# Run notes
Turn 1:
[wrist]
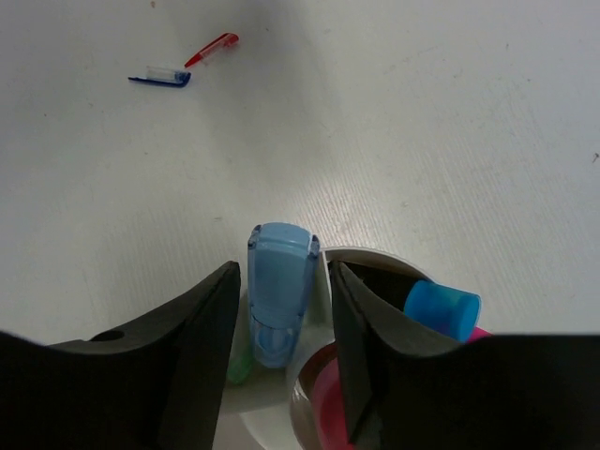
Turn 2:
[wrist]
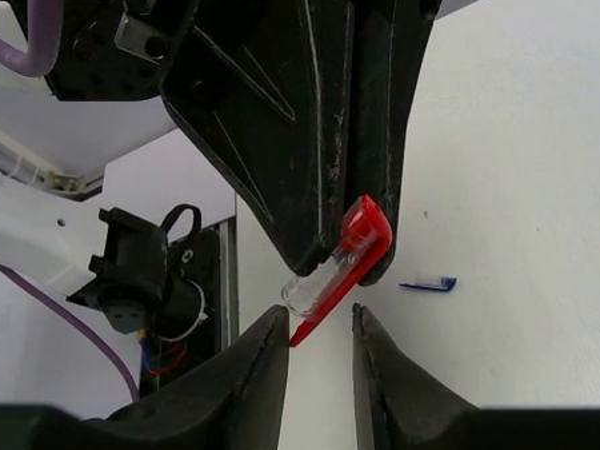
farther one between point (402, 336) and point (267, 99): Point (402, 336).
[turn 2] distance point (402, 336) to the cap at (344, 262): 0.329 m.
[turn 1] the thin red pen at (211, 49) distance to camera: 0.313 m.
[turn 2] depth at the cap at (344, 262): 0.122 m.
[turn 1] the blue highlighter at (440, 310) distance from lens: 0.182 m.
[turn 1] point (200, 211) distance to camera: 0.292 m.
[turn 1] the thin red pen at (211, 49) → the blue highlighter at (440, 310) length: 0.277 m.
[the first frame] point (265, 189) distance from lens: 0.298 m.
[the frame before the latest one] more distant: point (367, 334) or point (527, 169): Point (527, 169).
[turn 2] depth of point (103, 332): 0.617 m.
